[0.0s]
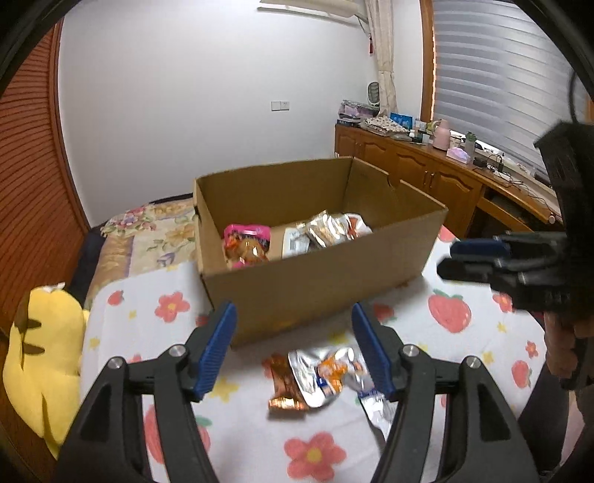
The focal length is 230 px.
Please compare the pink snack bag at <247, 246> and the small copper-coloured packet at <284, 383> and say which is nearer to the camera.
The small copper-coloured packet.

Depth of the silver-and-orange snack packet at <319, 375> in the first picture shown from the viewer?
Approx. 19.6 cm.

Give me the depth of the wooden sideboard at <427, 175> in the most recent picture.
Approx. 128.7 cm.

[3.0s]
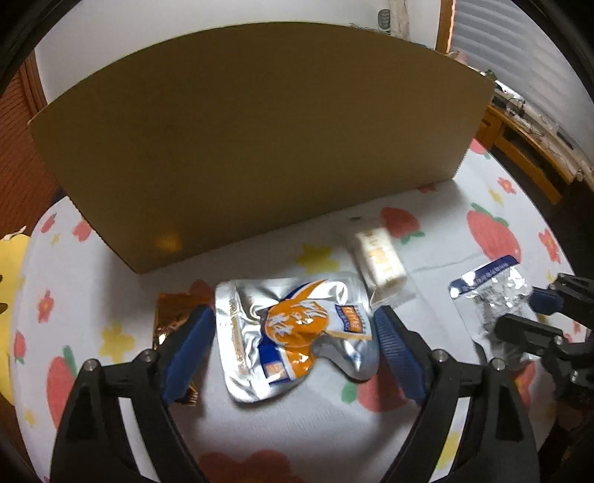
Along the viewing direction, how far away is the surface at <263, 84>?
Approx. 6.9 cm.

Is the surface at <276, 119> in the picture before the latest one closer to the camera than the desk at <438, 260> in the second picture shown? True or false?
False.

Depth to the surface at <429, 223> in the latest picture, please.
Approx. 15.8 cm.

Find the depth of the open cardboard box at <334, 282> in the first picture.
Approx. 22.6 cm.

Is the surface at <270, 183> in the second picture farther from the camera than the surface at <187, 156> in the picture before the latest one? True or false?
False.

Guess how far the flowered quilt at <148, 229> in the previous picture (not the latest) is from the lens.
Approx. 89.5 cm.

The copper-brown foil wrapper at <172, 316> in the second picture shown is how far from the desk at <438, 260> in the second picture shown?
Approx. 17.4 cm.

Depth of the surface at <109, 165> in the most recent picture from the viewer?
Approx. 6.6 cm.

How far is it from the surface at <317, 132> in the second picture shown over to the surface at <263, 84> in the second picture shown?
Approx. 3.7 cm.

